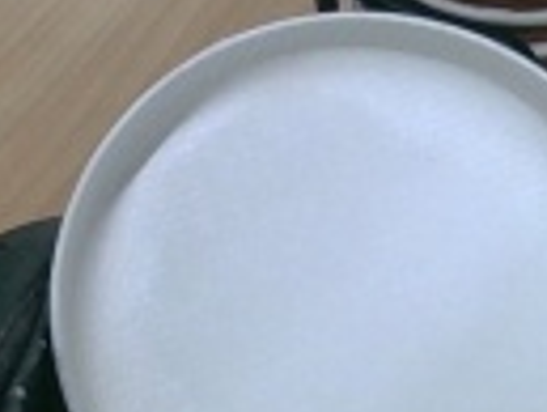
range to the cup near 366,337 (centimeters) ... 8.2
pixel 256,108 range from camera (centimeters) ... 9.1
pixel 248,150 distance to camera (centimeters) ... 8.9
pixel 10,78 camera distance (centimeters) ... 39.4
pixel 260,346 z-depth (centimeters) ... 8.1
